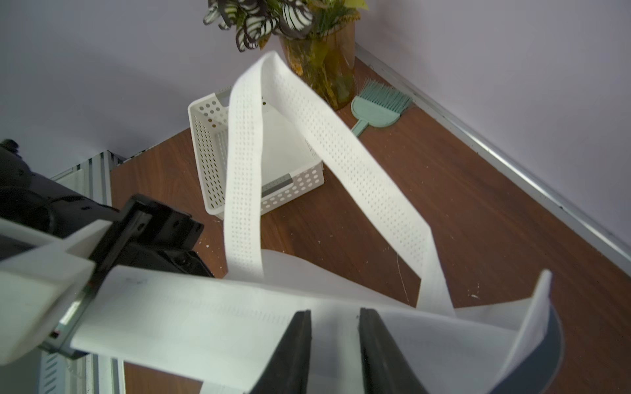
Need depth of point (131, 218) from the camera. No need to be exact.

around 0.16 m

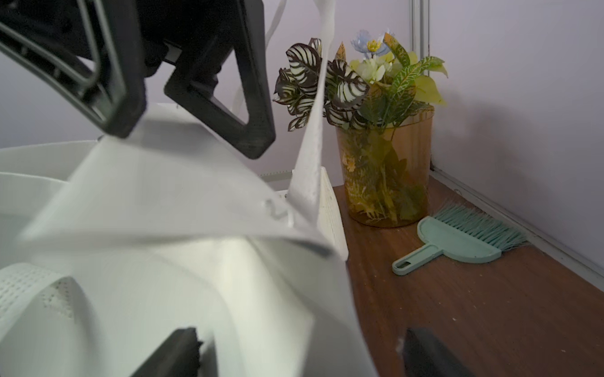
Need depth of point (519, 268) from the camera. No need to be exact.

around 0.41 m

